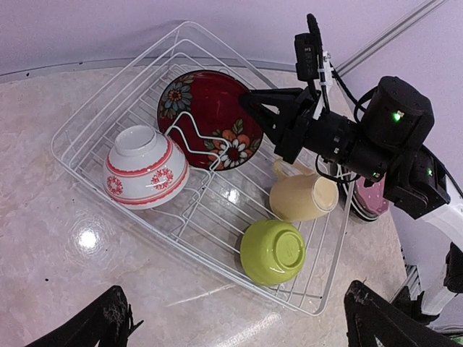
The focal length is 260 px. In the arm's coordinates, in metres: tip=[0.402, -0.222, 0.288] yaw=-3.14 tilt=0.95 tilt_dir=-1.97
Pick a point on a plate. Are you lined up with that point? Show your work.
Plate: pixel (210, 119)
Spot straight below the gripper: (139, 279)
Error right in the image ~ 0.062 m
Error up in the image ~ 0.213 m
Image right, in the arm's axes = (cos(yaw), sin(yaw)) = (cos(-3.14), sin(-3.14)) = (-1.000, -0.002)
Image up, in the arm's axes = (-sin(yaw), cos(yaw)) = (0.002, -1.000)
Move = error right * image right + error up * image up = 0.062 * (-1.000, -0.002) + 0.213 * (0.002, -1.000) = (-0.062, -0.213) m
Target = tip + move = (0.402, -0.222) + (-0.062, -0.213) = (0.340, -0.435) m
Distance to move = sqrt((-0.062)**2 + (-0.213)**2) = 0.222 m
Lined up (within 0.02 m)? 0.222 >= 0.02, so no
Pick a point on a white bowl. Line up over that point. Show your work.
White bowl: pixel (145, 168)
Spot straight below the gripper: (139, 279)
Error right in the image ~ -0.019 m (as if seen from straight overhead; perspective puts the point's pixel right of the landing spot)
Error up in the image ~ 0.118 m
Image right, in the arm's axes = (cos(yaw), sin(yaw)) = (cos(-3.14), sin(-3.14)) = (-1.000, -0.002)
Image up, in the arm's axes = (-sin(yaw), cos(yaw)) = (0.002, -1.000)
Move = error right * image right + error up * image up = -0.019 * (-1.000, -0.002) + 0.118 * (0.002, -1.000) = (0.019, -0.118) m
Target = tip + move = (0.402, -0.222) + (0.019, -0.118) = (0.421, -0.340) m
Distance to move = sqrt(0.019**2 + (-0.118)**2) = 0.120 m
Already lined up (within 0.02 m)? 0.120 >= 0.02, so no
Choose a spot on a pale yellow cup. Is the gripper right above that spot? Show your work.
Pale yellow cup: pixel (304, 196)
Spot straight below the gripper: (139, 279)
Error right in the image ~ 0.212 m
Error up in the image ~ 0.118 m
Image right, in the arm's axes = (cos(yaw), sin(yaw)) = (cos(-3.14), sin(-3.14)) = (-1.000, -0.002)
Image up, in the arm's axes = (-sin(yaw), cos(yaw)) = (0.002, -1.000)
Move = error right * image right + error up * image up = 0.212 * (-1.000, -0.002) + 0.118 * (0.002, -1.000) = (-0.212, -0.118) m
Target = tip + move = (0.402, -0.222) + (-0.212, -0.118) = (0.190, -0.340) m
Distance to move = sqrt((-0.212)**2 + (-0.118)**2) = 0.243 m
Lined up (within 0.02 m)? 0.243 >= 0.02, so no
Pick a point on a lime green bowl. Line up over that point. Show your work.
Lime green bowl: pixel (273, 251)
Spot straight below the gripper: (139, 279)
Error right in the image ~ 0.174 m
Error up in the image ~ 0.042 m
Image right, in the arm's axes = (cos(yaw), sin(yaw)) = (cos(-3.14), sin(-3.14)) = (-1.000, -0.002)
Image up, in the arm's axes = (-sin(yaw), cos(yaw)) = (0.002, -1.000)
Move = error right * image right + error up * image up = 0.174 * (-1.000, -0.002) + 0.042 * (0.002, -1.000) = (-0.174, -0.042) m
Target = tip + move = (0.402, -0.222) + (-0.174, -0.042) = (0.228, -0.264) m
Distance to move = sqrt((-0.174)**2 + (-0.042)**2) = 0.179 m
Already lined up (within 0.02 m)? 0.179 >= 0.02, so no
